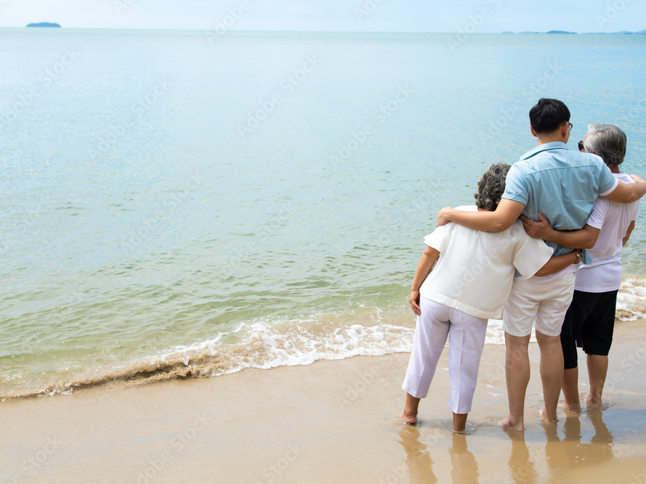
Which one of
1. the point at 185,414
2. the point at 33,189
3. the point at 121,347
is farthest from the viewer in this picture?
the point at 33,189

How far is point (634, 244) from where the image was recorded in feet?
26.6

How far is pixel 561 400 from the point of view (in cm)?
391

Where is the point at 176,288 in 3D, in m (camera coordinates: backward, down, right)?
(-6.74, 0.60, -1.87)

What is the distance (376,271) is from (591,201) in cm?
435

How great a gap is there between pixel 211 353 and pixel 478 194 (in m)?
3.14

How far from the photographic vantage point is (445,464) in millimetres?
3157

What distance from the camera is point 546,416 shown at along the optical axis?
353cm

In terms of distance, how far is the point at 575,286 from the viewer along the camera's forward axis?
11.2ft

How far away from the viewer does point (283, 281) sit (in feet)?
22.9

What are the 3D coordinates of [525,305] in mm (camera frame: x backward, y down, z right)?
(-3200, 383, 1227)

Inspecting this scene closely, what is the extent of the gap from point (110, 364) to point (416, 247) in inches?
192

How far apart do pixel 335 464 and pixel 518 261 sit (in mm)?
1644

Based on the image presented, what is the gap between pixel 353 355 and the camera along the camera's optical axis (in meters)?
5.04

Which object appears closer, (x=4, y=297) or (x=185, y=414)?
(x=185, y=414)

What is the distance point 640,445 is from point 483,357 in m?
1.67

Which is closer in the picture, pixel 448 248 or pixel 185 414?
pixel 448 248

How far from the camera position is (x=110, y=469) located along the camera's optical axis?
334 cm

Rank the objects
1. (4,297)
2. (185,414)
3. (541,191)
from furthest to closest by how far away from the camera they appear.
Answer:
(4,297) → (185,414) → (541,191)

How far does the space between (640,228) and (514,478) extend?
7.32 meters

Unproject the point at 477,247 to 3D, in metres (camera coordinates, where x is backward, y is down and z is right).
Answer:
(-3.05, 0.03, 0.89)

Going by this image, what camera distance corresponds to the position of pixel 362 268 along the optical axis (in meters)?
7.46

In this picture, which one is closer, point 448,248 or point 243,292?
point 448,248
